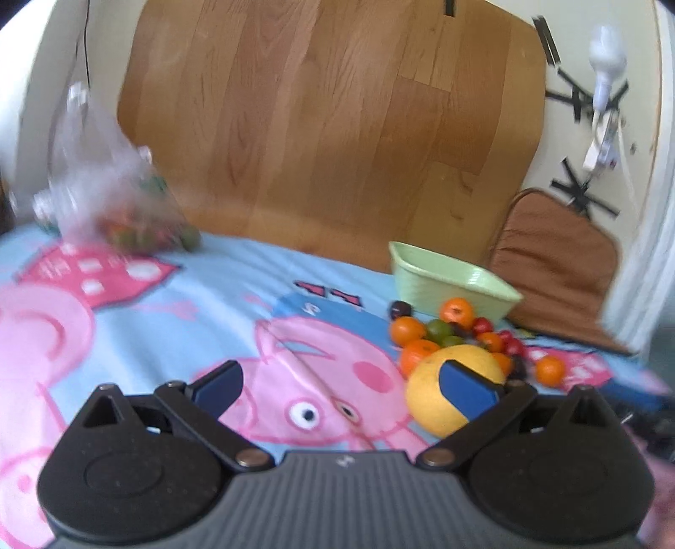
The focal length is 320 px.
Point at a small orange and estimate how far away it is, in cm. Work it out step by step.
Position in the image: (418, 349)
Edge pixels: (400, 367), (429, 340)
Size in the image = √((429 − 400)² + (367 − 340)²) = 40 px
True size ≈ 3.1 cm
Depth = focal length × true size / size in the image = 320 × 3.1 / 40 = 24.8 cm
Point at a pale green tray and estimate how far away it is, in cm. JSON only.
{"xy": [427, 277], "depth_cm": 34.3}
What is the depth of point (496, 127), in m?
0.420
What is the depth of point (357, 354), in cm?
25.7
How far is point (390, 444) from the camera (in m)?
0.175
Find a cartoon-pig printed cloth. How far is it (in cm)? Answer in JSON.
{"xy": [87, 317], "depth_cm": 18.8}
